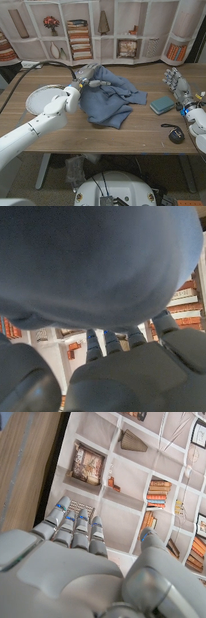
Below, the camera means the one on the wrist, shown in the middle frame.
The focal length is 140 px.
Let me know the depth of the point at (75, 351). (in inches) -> 20.5 in.
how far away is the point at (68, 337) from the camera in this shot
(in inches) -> 20.3 in.
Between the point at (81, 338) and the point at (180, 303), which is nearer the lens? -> The point at (180, 303).
